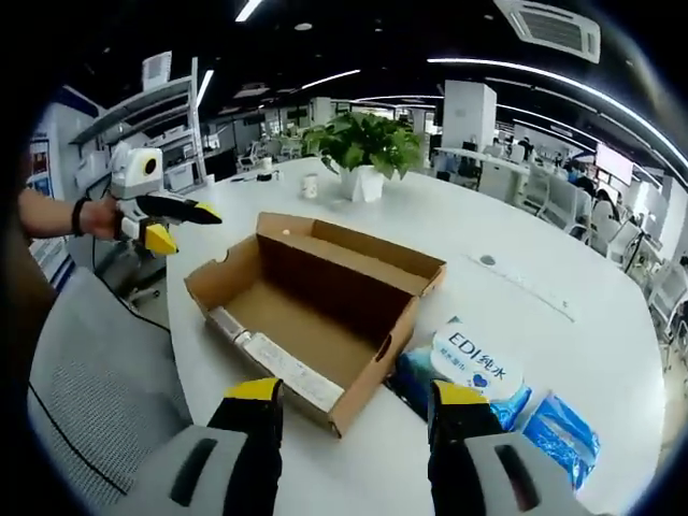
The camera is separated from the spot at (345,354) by 27.5 centimetres.
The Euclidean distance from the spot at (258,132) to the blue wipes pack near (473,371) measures 687.6 centimetres.
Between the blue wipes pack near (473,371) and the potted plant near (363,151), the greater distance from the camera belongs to the potted plant.
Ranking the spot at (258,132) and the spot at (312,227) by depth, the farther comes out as the spot at (258,132).
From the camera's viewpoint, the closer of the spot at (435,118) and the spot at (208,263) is the spot at (208,263).
